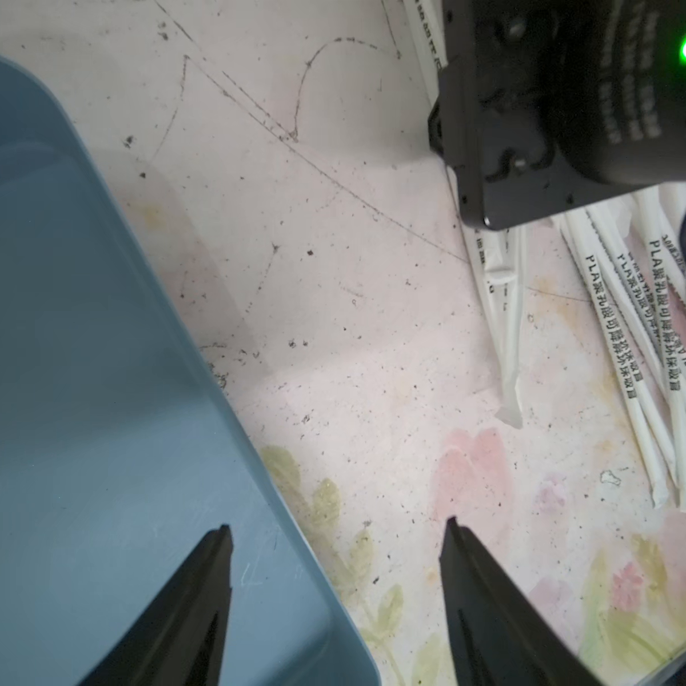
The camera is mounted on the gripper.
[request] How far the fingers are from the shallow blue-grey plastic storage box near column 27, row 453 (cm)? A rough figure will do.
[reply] 13 centimeters
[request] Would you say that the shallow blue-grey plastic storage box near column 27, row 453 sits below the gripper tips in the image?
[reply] no
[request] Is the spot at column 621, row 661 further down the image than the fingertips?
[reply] yes
